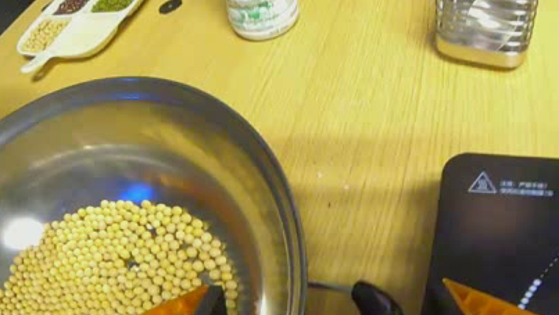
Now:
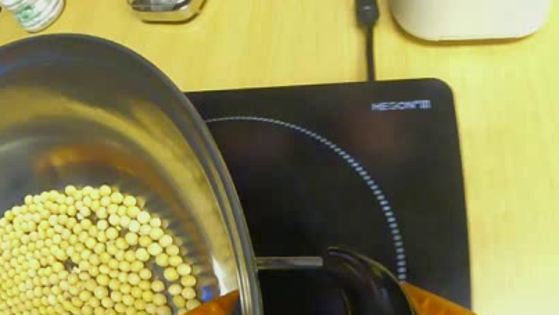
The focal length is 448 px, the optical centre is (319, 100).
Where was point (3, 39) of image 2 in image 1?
[193, 40]
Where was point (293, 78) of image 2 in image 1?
out of view
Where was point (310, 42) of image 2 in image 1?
out of view
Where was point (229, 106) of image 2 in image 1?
out of view
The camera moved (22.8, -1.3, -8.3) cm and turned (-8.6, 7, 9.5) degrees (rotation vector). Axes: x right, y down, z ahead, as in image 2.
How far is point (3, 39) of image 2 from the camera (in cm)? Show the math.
In image 1: (193, 40)
Lens distortion: too large to triangulate
Depth by eye ≈ 48.2 cm
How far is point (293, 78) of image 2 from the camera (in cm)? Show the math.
In image 1: out of view, so can't triangulate
Depth by eye ≈ 35.5 cm
